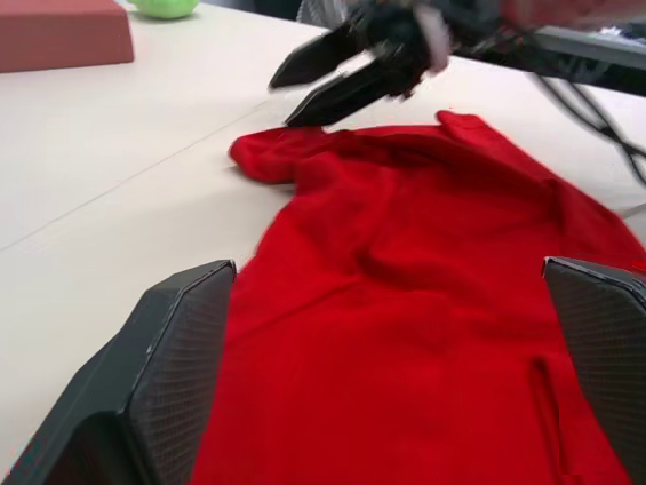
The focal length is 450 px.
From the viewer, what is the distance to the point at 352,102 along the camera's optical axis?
1.109 feet

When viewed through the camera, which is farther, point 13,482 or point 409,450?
point 409,450

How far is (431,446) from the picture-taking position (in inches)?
6.57

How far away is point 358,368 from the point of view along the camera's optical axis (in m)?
0.19

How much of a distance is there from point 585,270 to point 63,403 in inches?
3.45

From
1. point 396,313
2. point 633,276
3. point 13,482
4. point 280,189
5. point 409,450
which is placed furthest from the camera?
point 280,189

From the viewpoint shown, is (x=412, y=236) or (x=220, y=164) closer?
(x=412, y=236)

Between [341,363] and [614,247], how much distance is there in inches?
7.46

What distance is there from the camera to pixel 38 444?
5.4 centimetres

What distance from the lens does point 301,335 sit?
0.20 m

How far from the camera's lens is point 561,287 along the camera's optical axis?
0.09 metres

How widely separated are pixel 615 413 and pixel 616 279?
0.02m

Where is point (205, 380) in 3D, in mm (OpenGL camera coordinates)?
(-21, -24, -80)

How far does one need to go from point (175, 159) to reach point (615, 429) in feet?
1.08

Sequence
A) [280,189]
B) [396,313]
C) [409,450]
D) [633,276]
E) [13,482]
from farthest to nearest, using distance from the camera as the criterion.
[280,189] > [396,313] > [409,450] > [633,276] > [13,482]

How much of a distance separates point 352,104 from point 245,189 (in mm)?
105

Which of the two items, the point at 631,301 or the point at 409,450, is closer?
the point at 631,301

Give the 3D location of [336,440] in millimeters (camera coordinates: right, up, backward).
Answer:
(5, -73, -165)

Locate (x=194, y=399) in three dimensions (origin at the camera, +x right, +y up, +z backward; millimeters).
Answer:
(-21, -26, -74)

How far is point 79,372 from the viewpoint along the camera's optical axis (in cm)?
6.2

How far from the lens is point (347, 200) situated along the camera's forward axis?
0.28 metres

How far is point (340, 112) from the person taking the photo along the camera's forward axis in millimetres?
346

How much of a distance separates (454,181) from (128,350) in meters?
0.28
